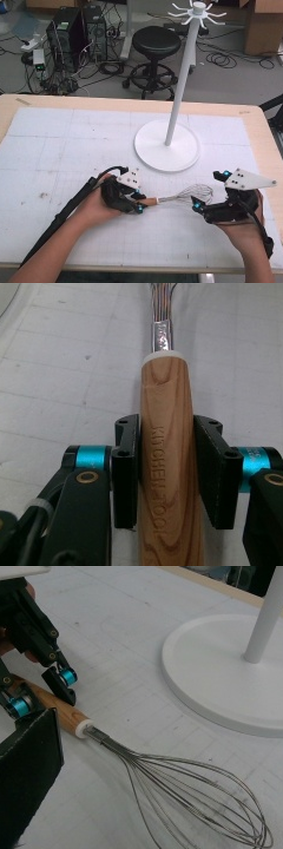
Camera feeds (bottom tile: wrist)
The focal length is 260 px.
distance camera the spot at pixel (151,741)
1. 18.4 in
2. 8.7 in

2

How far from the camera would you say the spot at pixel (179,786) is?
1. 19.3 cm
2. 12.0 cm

1

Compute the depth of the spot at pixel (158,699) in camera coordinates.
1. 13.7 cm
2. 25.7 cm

2

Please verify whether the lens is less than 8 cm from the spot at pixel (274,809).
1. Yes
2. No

2

